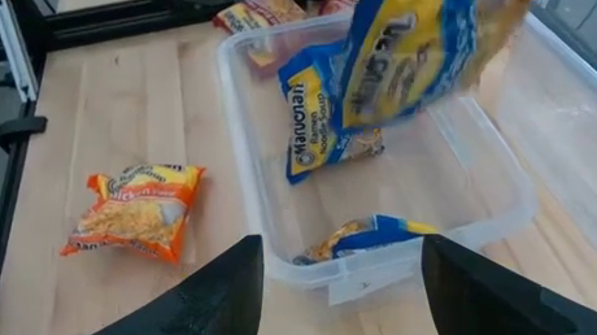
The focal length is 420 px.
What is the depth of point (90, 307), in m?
0.397
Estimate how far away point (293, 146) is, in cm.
45.0
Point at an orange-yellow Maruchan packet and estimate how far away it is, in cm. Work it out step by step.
Position in the image: (134, 220)
Opposite edges: (130, 248), (135, 167)
Apparent span = √((135 − 130)² + (248 − 167)²) = 81 px
Real span ≈ 8.3 cm
Depth = focal length × real span / apparent span = 420 × 8.3 / 81 = 43.0 cm
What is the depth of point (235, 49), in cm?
40.4
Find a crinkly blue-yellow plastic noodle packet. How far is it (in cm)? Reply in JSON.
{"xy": [445, 0], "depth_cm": 19.6}
